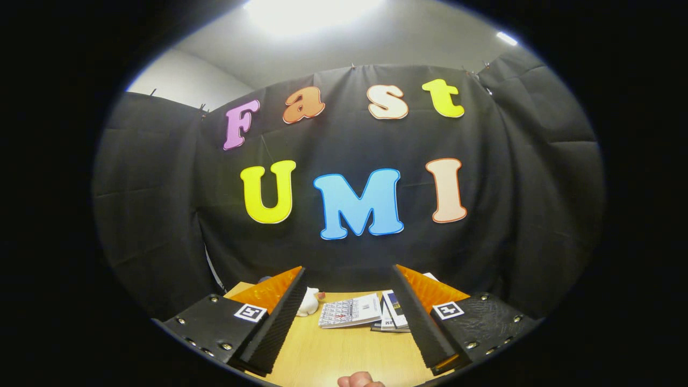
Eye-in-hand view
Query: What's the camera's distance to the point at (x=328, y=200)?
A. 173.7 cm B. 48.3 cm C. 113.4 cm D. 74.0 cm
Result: D
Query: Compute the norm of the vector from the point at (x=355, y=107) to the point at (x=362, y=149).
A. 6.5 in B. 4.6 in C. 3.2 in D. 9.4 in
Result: D
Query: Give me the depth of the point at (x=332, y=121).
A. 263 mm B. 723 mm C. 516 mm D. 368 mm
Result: B
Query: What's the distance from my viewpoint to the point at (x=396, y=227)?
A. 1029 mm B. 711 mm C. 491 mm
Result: B
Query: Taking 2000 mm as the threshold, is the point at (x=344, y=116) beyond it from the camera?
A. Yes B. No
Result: B
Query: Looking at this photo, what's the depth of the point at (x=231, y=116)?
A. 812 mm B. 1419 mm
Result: A
